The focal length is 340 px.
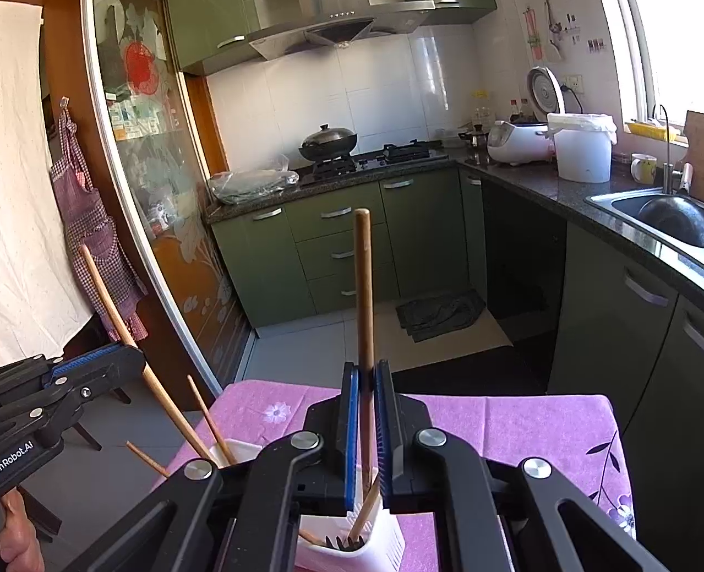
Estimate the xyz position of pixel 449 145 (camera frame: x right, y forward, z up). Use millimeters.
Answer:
(565, 1798, 819)

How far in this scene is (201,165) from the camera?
1.66 meters

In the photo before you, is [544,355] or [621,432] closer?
[621,432]

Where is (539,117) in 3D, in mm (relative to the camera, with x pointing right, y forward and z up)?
(827, 1205, 754)

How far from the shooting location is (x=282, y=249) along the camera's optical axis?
1699 millimetres

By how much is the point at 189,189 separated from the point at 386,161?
1.01 metres

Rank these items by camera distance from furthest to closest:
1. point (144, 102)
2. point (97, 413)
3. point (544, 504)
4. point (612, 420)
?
point (97, 413) > point (144, 102) > point (612, 420) > point (544, 504)

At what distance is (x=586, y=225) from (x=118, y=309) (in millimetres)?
1529

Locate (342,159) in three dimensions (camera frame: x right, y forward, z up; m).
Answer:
(-0.055, 1.715, 0.668)

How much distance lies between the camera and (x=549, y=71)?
0.95 meters

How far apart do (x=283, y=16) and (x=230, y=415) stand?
2.15 m

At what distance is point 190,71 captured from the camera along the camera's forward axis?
147.3 centimetres

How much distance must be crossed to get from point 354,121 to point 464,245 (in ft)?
3.27

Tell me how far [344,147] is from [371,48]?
2.464 ft

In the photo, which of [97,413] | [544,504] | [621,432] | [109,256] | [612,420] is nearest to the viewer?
[544,504]

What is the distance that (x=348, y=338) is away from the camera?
180.6cm

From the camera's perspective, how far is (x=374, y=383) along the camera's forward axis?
0.372ft

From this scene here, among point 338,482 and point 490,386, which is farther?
point 490,386

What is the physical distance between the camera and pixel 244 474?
0.07 m

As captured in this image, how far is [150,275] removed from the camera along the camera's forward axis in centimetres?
109.6

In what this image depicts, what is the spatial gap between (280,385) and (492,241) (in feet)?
3.74

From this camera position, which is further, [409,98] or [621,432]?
[409,98]

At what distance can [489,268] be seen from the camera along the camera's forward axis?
1.48 meters
